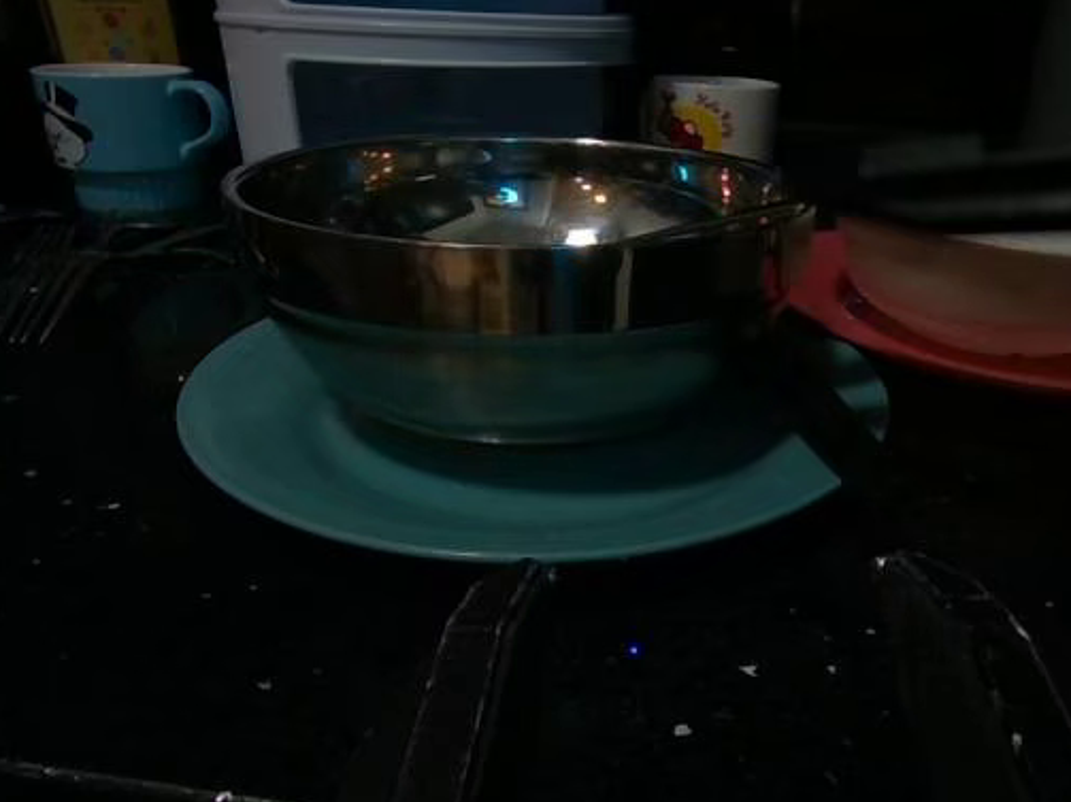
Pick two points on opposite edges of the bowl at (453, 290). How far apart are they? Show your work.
True span ~ 12.6 cm
Opposite edges: (265, 290), (763, 290)
Span in the image = 763 - 265 = 498 px
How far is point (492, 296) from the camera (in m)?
0.200
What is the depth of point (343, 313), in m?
0.208
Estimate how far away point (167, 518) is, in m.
0.227
